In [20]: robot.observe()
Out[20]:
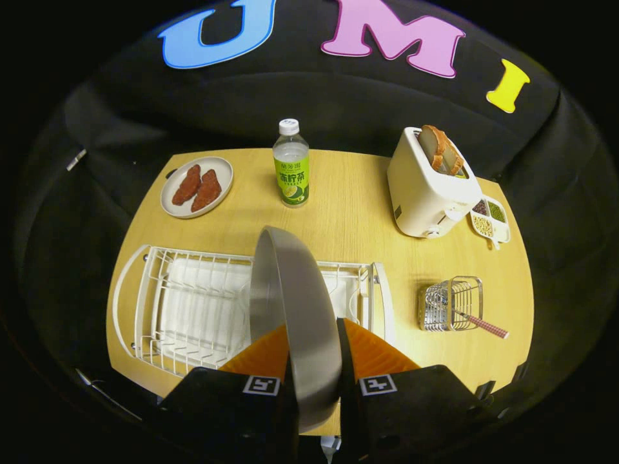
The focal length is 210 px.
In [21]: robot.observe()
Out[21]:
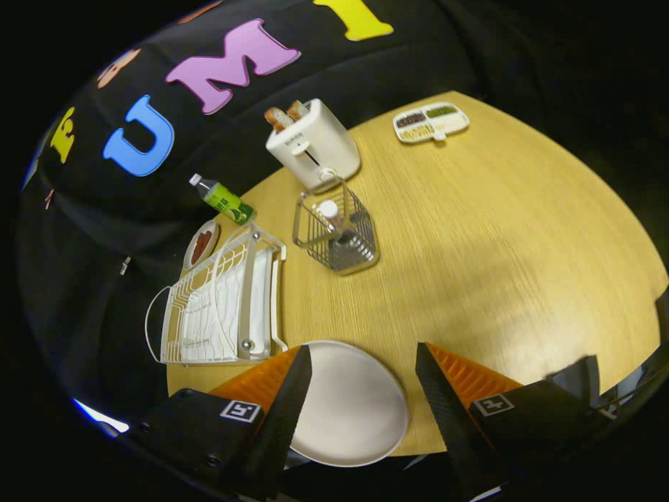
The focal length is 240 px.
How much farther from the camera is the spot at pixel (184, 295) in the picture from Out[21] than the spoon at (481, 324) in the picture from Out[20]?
0.381m.

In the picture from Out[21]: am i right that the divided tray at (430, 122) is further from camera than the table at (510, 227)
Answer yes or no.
Yes.

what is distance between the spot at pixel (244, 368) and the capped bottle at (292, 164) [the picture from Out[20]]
0.327m.

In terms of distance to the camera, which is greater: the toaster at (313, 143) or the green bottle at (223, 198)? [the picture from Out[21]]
The green bottle.

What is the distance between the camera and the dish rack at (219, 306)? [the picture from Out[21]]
0.476m.

